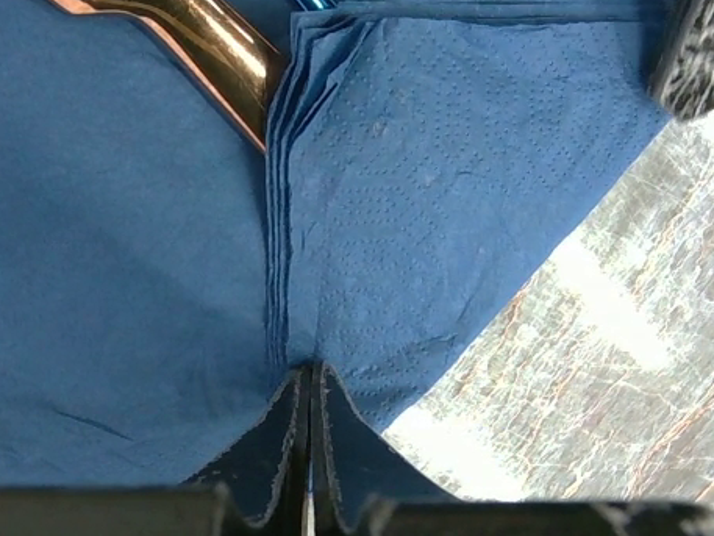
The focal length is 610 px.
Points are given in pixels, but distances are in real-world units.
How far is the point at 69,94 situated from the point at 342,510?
0.086 meters

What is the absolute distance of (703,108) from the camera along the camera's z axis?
0.141m

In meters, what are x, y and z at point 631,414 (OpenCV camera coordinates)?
(0.087, 0.047, 0.198)

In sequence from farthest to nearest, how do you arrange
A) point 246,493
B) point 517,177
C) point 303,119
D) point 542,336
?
point 542,336, point 517,177, point 303,119, point 246,493

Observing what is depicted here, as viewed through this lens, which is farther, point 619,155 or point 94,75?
point 619,155

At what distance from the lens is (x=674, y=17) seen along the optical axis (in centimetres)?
13.3

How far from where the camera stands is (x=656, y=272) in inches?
6.95

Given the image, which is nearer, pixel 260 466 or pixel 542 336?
pixel 260 466

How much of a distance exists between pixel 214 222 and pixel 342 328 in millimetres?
39

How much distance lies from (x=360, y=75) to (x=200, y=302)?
57mm

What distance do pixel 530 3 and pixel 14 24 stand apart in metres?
0.098

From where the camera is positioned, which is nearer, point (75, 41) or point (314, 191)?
point (75, 41)

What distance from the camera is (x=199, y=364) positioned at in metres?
0.138

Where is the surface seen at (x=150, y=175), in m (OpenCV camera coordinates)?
(-0.040, -0.018, 0.117)

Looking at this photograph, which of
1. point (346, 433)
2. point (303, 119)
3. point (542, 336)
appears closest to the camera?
point (346, 433)

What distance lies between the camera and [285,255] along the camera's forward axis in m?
0.131

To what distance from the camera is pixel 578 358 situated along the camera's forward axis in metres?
0.180

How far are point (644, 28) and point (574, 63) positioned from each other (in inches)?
0.72

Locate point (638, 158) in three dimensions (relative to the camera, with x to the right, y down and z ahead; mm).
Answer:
(70, -27, 158)

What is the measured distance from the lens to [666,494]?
22.3 centimetres

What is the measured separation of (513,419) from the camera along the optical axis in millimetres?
181

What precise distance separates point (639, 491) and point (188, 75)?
20.2 cm

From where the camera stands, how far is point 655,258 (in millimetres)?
174
